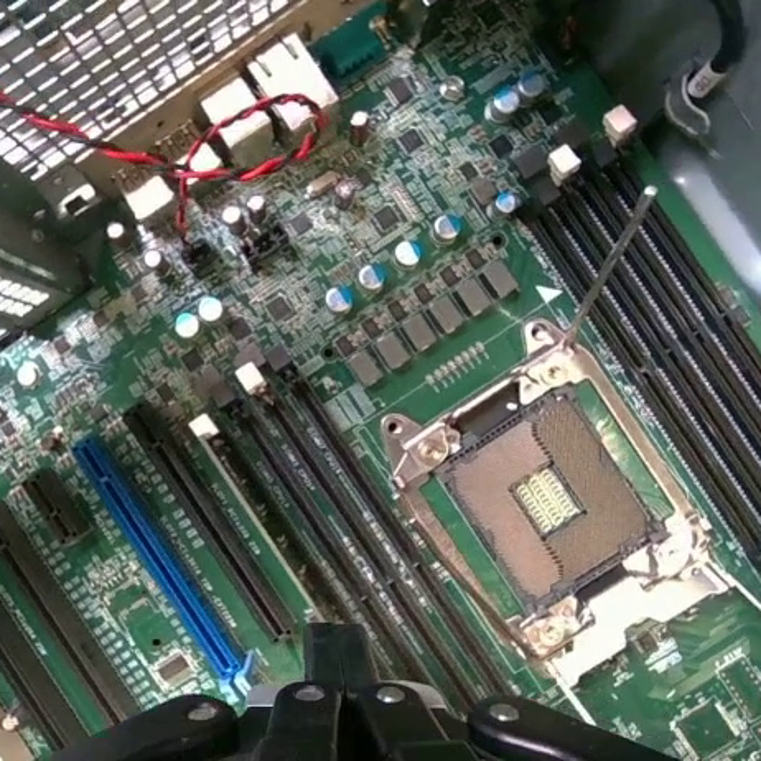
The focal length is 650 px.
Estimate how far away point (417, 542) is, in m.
0.21
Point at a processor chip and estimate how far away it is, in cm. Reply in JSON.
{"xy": [541, 490], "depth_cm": 21.2}
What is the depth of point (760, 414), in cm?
20.5
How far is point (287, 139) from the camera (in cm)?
19.8
